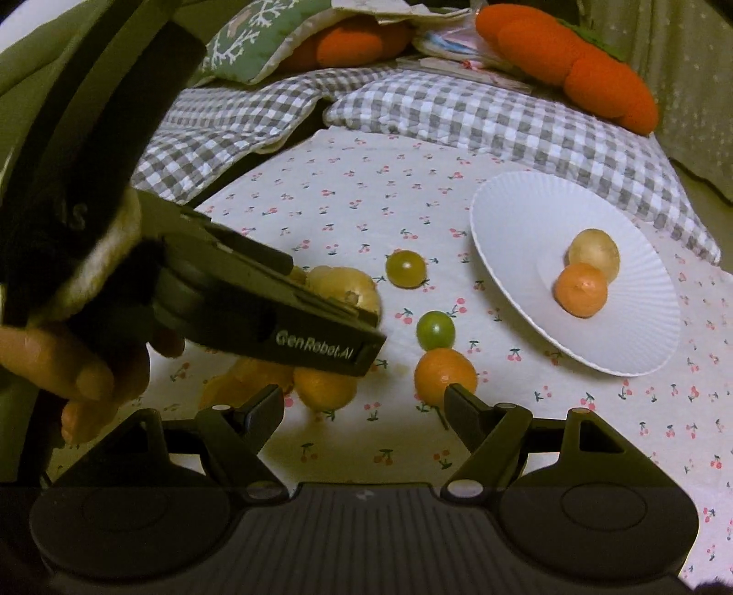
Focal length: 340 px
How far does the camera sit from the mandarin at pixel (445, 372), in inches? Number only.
7.2
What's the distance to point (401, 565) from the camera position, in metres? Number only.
0.038
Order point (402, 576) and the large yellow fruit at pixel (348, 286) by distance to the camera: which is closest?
point (402, 576)
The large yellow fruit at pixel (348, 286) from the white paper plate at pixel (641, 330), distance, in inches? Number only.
9.1
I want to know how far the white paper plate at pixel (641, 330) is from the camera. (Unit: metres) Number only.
0.203
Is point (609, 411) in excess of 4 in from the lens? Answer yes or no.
yes
